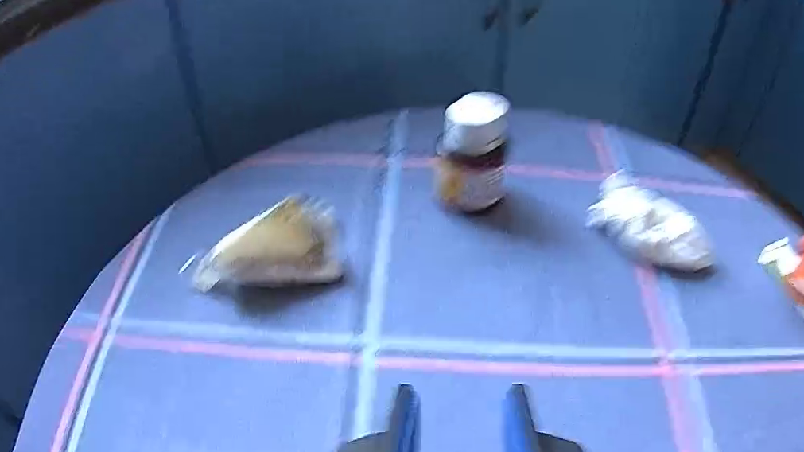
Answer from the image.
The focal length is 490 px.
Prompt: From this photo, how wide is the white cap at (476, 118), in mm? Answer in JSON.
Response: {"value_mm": 36}

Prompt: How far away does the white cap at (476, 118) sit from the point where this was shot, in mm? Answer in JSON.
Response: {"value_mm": 268}

